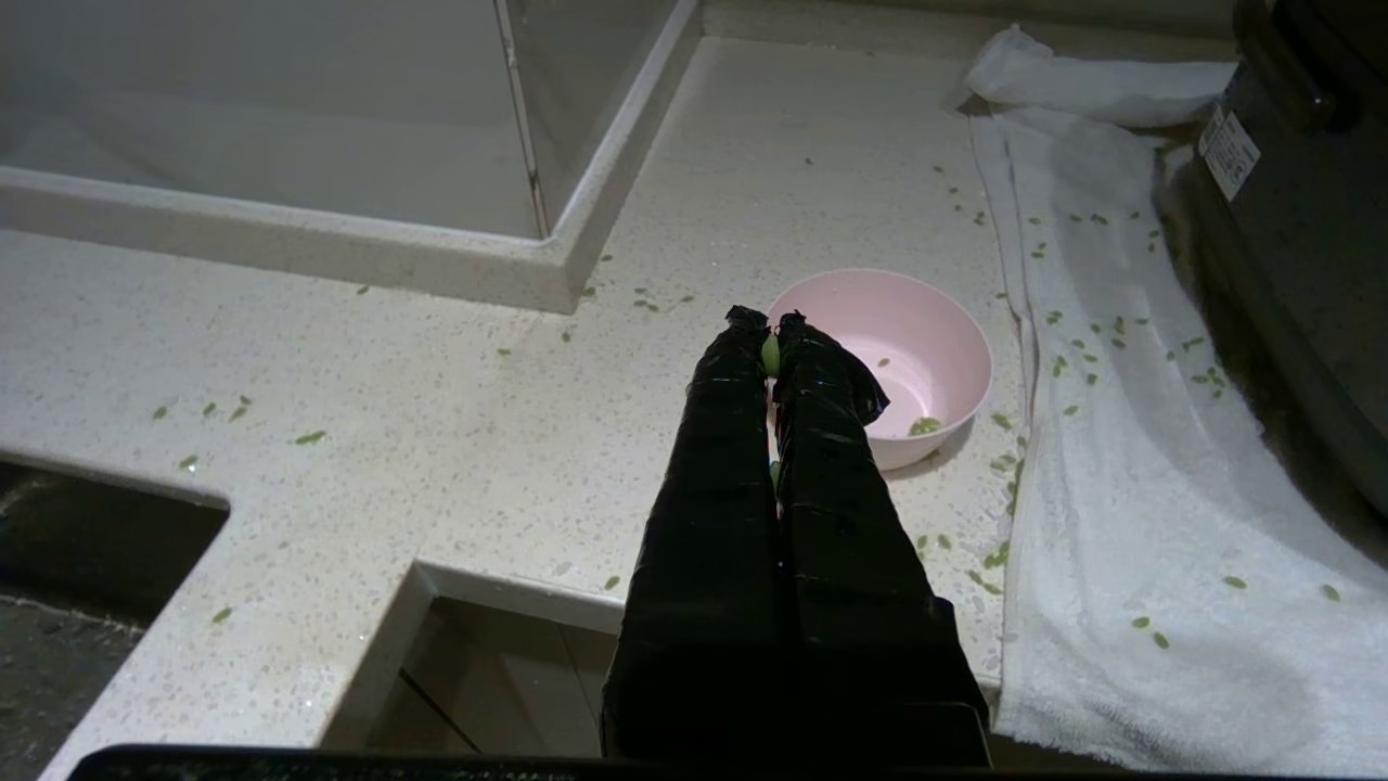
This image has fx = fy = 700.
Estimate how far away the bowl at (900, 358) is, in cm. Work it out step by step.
Physical size ≈ 11.4 cm
Edge pixels: (834, 270), (954, 431)
Size in the image = √((954 - 834)² + (431 - 270)²) = 201 px
Distance = focal length · physical size / size in the image = 700 · 11.4 / 201 = 39.7 cm
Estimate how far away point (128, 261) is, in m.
0.484
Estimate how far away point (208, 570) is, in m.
0.340
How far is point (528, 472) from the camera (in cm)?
37.3
